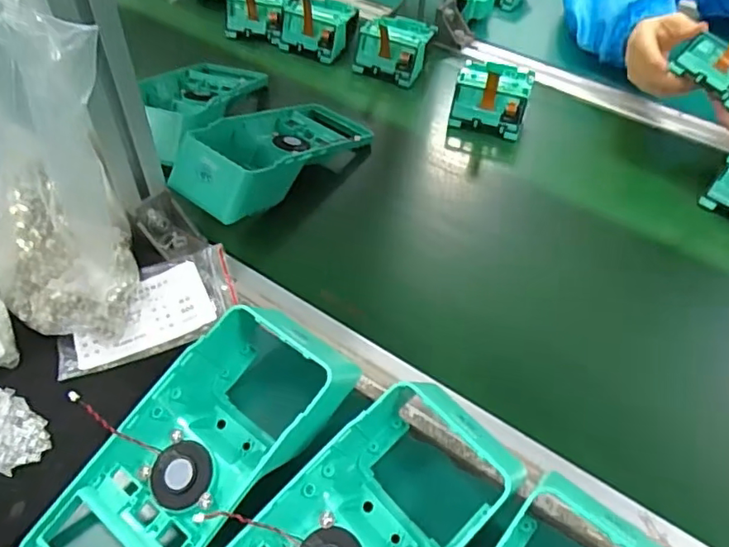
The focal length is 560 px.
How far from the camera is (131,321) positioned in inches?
15.12

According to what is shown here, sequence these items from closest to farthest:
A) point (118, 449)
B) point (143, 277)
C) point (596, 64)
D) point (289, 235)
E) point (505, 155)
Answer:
point (118, 449) < point (143, 277) < point (289, 235) < point (505, 155) < point (596, 64)

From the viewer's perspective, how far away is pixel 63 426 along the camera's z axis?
13.23 inches

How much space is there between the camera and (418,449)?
1.103 feet

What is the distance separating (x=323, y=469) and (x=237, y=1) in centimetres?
59.0

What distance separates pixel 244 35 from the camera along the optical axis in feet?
2.27

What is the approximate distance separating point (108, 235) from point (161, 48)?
340mm

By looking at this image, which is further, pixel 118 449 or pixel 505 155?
pixel 505 155

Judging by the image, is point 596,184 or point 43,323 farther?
point 596,184

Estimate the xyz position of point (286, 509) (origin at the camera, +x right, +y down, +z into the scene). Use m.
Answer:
(-0.040, 0.121, 0.291)

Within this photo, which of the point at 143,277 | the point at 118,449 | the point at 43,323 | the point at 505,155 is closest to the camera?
the point at 118,449

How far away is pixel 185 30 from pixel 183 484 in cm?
56.8

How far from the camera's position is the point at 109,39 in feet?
1.13

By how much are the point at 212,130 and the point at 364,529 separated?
13.44 inches

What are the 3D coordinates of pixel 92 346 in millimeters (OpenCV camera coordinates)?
(-180, 48, 373)

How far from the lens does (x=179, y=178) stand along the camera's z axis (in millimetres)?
471

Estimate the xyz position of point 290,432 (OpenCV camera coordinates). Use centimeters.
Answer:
(-3.9, 8.4, 29.8)

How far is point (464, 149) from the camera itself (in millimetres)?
614

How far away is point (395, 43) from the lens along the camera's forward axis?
2.061ft

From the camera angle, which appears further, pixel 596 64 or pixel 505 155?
pixel 596 64

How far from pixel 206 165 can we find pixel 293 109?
14.2cm

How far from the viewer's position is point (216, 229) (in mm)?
459

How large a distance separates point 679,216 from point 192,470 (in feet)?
1.53
